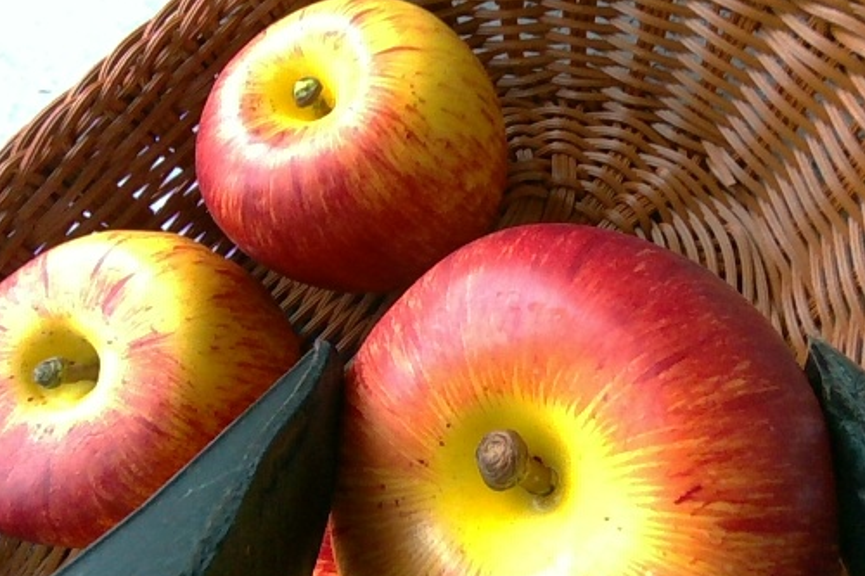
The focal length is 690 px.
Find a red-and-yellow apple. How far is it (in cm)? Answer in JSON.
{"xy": [583, 435], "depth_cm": 8.1}
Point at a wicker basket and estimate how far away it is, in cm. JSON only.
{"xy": [765, 109], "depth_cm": 19.1}
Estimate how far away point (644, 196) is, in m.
0.21
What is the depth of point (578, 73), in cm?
22.1
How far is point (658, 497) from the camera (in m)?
0.08
